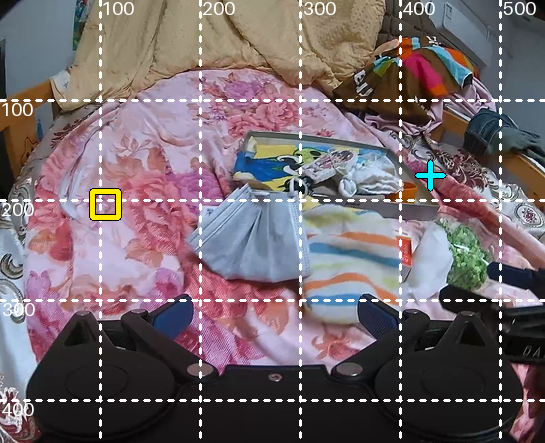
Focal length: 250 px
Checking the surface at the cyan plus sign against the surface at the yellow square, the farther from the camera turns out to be the surface at the cyan plus sign.
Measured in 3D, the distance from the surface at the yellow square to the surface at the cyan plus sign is 0.608 metres.
